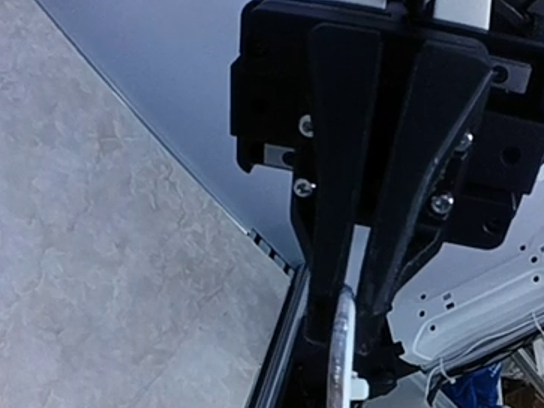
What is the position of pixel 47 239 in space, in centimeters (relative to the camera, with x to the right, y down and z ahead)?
(-20.3, 3.3, 44.6)

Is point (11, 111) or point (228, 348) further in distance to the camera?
point (228, 348)

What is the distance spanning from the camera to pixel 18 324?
0.385 m

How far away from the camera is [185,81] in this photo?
2.189 ft

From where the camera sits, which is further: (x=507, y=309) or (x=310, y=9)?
(x=507, y=309)

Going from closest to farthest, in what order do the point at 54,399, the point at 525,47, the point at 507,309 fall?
1. the point at 525,47
2. the point at 54,399
3. the point at 507,309

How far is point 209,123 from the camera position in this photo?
0.689m

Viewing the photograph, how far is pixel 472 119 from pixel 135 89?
2.069ft

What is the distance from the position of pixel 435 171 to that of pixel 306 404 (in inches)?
19.75

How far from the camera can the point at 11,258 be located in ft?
1.339

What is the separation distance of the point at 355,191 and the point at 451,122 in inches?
1.11

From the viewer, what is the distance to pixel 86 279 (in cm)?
45.8

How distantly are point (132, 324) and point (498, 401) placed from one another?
74.0cm

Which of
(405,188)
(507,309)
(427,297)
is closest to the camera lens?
(405,188)

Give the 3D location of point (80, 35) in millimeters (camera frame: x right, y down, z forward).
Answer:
(-268, -228, 669)

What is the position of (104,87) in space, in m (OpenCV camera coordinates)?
(-0.207, -0.139, 0.611)

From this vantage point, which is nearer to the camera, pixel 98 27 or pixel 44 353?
pixel 44 353

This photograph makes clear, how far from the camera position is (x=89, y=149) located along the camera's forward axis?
54.3cm

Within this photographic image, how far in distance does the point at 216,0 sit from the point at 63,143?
0.251m

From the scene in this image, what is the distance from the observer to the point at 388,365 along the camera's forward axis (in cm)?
50.8

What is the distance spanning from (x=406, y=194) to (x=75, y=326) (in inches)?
15.35

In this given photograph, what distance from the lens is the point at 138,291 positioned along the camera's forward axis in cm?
49.6

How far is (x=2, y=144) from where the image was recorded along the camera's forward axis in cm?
45.7
